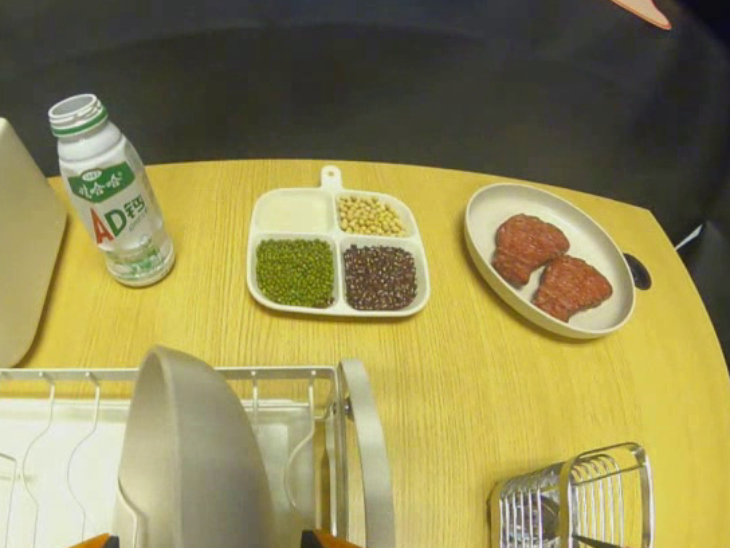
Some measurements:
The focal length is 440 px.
**How far back from the lens is the white bottle at <114, 196>?**
Around 10.5 in

**Along the viewing direction, how far away is the wooden table at <474, 404>?**
Around 12.8 in

**distance from camera to the spot at <314, 282>?**
Around 14.4 in

**The spot at <380, 348> nearer to the lens than the spot at <416, 117>?**
Yes

